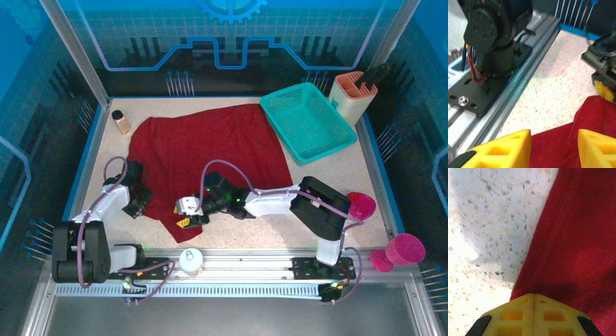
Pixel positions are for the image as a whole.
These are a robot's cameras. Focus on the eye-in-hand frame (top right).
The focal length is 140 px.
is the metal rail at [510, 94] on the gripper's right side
No.

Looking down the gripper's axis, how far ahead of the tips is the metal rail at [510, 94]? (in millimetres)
The remaining forward travel before the fingers are even with the metal rail at [510, 94] is 147 mm.

